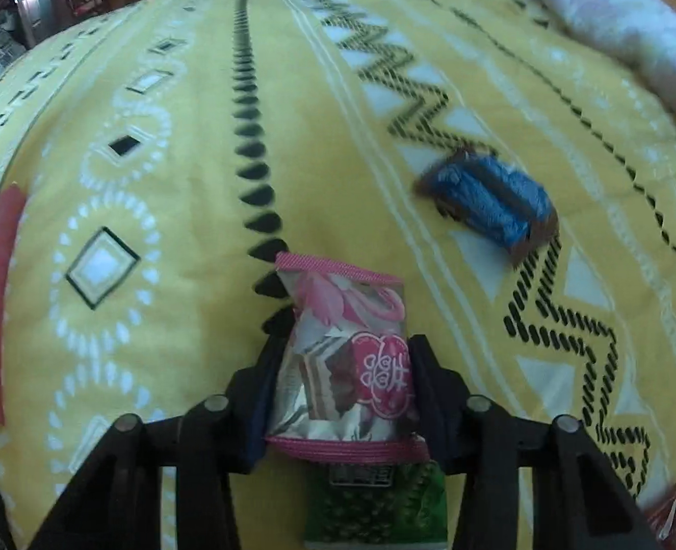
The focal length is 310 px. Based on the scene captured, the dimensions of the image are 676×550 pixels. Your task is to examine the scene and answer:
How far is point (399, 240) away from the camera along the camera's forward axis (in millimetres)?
160

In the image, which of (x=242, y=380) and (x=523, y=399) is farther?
(x=523, y=399)

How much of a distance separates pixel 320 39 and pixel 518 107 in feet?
0.733

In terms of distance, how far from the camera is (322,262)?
12.7 cm

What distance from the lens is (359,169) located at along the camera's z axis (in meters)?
0.184

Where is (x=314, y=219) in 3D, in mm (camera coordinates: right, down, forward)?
(-12, -29, 162)

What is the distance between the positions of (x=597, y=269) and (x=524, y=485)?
145 millimetres

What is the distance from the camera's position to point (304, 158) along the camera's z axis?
185 millimetres

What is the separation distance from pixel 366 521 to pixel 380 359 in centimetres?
6.7

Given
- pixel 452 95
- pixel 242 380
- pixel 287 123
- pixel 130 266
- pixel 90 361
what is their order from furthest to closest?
pixel 452 95, pixel 287 123, pixel 130 266, pixel 90 361, pixel 242 380

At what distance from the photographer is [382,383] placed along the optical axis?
0.310 feet

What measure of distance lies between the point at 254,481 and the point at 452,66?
375 mm

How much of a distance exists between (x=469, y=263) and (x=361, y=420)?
0.338ft

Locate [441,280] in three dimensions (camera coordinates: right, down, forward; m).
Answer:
(0.051, 0.003, 0.148)

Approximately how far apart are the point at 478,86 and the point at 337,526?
0.353 meters

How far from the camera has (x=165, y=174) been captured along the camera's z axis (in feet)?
0.553

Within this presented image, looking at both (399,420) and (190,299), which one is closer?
(399,420)

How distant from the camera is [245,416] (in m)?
0.073

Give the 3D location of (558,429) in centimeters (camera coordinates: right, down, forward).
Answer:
(5.8, 4.1, 6.0)

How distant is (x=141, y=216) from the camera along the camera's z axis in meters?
0.153

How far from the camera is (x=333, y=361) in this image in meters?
0.097

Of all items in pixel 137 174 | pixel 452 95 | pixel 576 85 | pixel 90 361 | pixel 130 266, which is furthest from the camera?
pixel 576 85

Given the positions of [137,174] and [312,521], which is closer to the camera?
[312,521]
